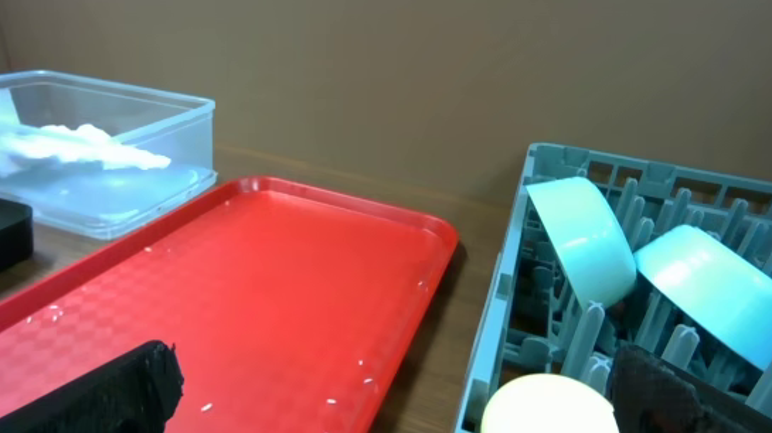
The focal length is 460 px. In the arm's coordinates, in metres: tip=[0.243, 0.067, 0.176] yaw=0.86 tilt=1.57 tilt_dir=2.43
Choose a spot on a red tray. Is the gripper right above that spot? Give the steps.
Red tray: at (278, 278)
Spot straight below the gripper: below the image
Offset right in the image ≈ -0.092 m
Offset up in the image ≈ 0.289 m
Image right, in the arm's axes = (cos(yaw), sin(yaw)) = (cos(0.86), sin(0.86)) = (0.652, 0.758)
Image up, in the arm's axes = (-sin(yaw), cos(yaw)) = (-0.758, 0.652)
Move = offset right × image right + offset up × image up = -0.092 × (0.652, 0.758) + 0.289 × (-0.758, 0.652) = (-0.279, 0.119) m
Target = tip + move = (0.243, 0.067) + (-0.279, 0.119) = (-0.036, 0.186) m
Length of the move = √((-0.279)² + 0.119²) = 0.303 m
Lined up (within 0.02 m)? 0.303 ≥ 0.02, so no
